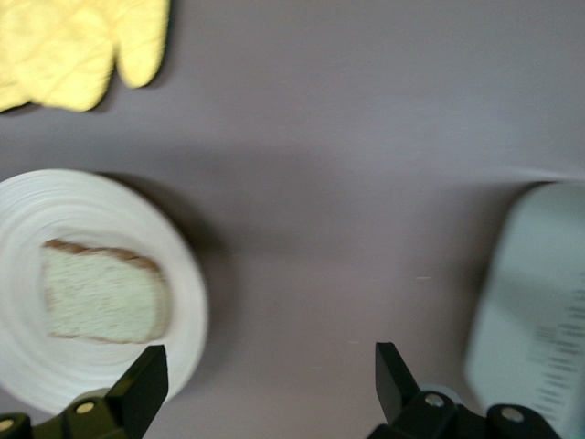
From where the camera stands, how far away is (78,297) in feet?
1.348

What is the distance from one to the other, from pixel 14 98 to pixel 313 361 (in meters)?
0.450

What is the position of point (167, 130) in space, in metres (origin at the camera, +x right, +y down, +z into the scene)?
(-0.139, -0.099, 0.385)

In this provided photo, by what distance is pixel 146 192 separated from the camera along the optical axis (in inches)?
15.93

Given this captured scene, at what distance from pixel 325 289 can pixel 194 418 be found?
0.254m

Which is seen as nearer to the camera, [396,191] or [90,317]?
[396,191]

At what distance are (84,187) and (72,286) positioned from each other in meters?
0.121

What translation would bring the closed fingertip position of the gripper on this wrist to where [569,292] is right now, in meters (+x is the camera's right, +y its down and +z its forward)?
(0.204, -0.009, 0.083)

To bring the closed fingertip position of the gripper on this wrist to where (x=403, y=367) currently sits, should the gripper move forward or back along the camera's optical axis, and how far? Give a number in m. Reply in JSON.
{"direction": "back", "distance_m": 0.038}

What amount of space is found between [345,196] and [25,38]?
0.369 metres

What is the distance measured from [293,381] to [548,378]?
0.272 meters

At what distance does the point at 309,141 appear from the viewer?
0.372 m

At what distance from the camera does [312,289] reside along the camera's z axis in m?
0.406

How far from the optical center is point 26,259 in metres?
0.423

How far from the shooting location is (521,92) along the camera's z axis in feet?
1.116

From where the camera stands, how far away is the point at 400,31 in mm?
340

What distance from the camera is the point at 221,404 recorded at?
45.2cm

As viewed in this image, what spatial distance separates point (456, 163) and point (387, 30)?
5.83 inches

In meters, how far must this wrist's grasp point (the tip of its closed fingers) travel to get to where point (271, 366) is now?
0.294

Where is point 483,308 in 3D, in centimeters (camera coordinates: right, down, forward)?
(20.7, 9.7, 38.7)

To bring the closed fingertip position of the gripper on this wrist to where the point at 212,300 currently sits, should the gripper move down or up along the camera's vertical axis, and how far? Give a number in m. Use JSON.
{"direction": "down", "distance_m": 0.036}

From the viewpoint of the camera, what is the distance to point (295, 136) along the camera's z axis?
0.372 m

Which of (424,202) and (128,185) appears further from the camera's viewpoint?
(128,185)

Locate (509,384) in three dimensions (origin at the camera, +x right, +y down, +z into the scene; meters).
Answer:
(0.177, 0.135, 0.289)
